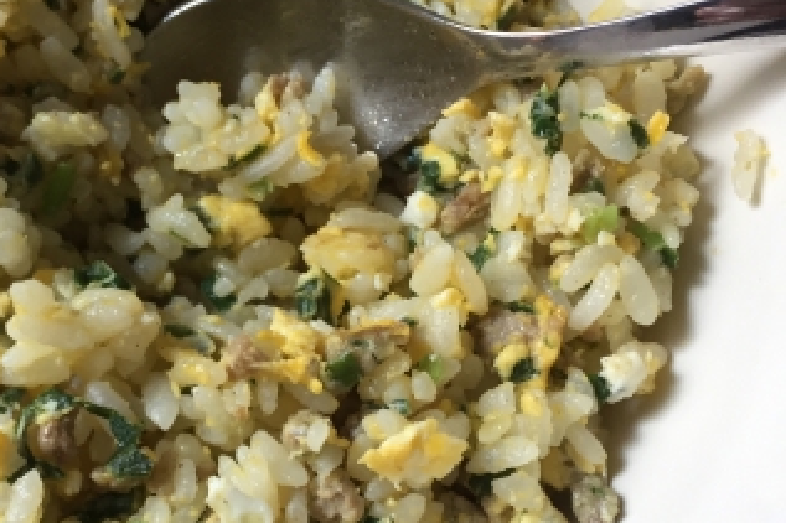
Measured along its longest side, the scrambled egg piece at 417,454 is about 0.6 inches.
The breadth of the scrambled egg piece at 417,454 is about 0.3 inches.
